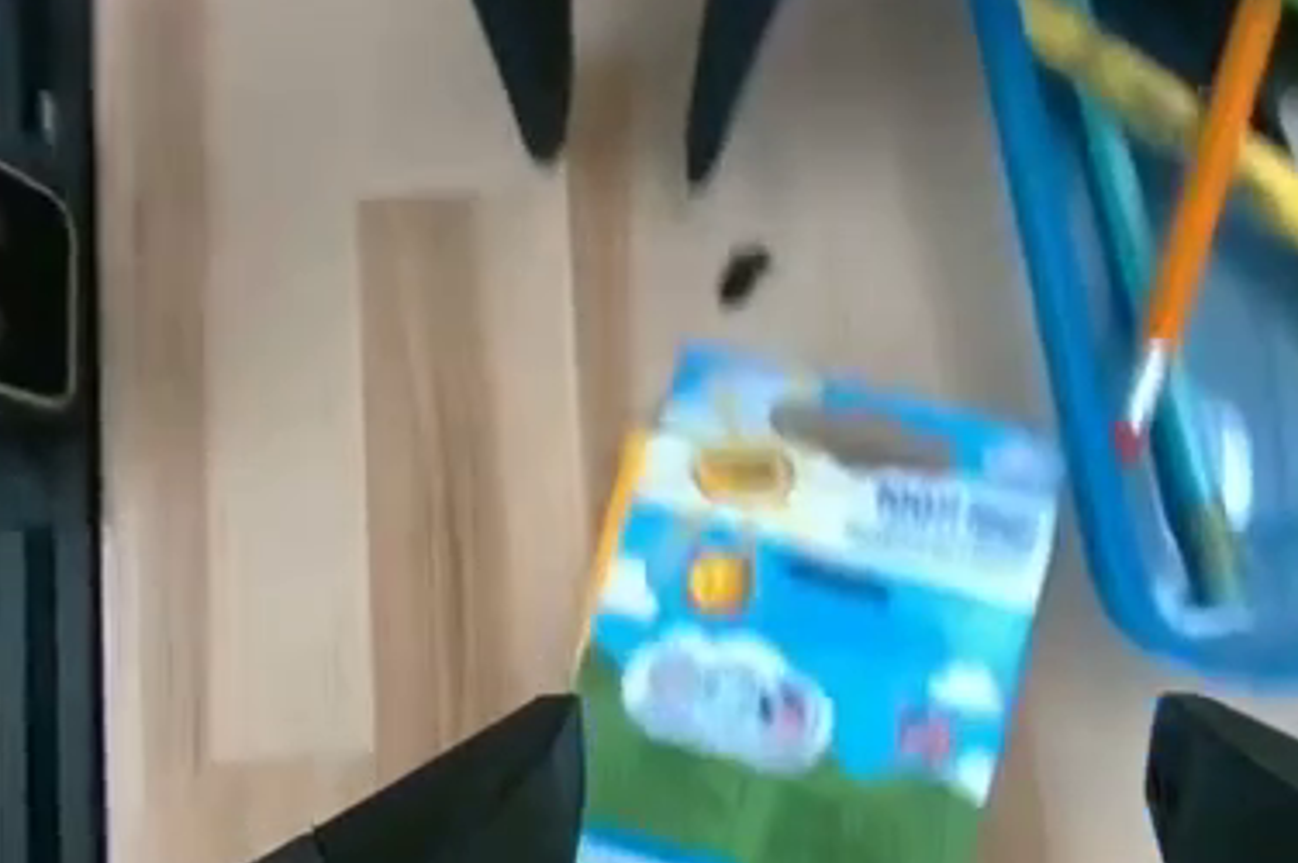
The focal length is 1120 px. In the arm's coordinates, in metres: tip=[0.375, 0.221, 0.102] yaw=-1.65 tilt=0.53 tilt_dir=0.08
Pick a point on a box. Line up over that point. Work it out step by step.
Box: pixel (830, 533)
Going straight down, the gripper lands at: (879, 740)
Error right in the picture ≈ -0.008 m
Error up in the picture ≈ 0.034 m
Picture right, in the arm's axes = (cos(yaw), sin(yaw)) = (cos(-1.65), sin(-1.65)) = (-0.079, -0.997)
Picture up, in the arm's axes = (-sin(yaw), cos(yaw)) = (0.997, -0.079)
Move = error right * picture right + error up * picture up = -0.008 * (-0.079, -0.997) + 0.034 * (0.997, -0.079) = (0.035, 0.005) m
Target = tip + move = (0.375, 0.221) + (0.035, 0.005) = (0.410, 0.226) m
Distance to move = sqrt(0.035^2 + 0.005^2) = 0.035 m
Lined up already (within 0.02 m)? 0.035 >= 0.02, so no
